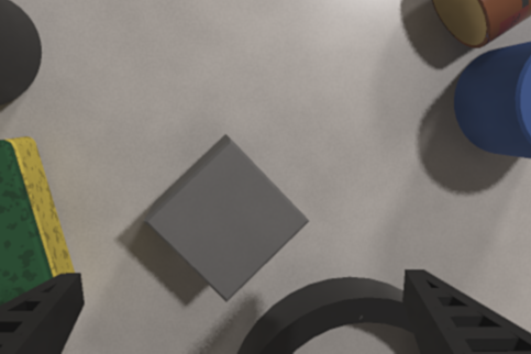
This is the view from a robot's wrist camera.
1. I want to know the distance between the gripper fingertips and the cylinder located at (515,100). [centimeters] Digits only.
10.6
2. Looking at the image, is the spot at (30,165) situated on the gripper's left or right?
left
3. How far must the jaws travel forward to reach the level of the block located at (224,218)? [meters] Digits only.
0.040
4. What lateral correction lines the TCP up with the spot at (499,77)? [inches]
3.3 to the right
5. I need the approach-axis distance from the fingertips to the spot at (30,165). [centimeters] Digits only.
5.7
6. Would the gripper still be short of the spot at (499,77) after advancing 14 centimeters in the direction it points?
No.
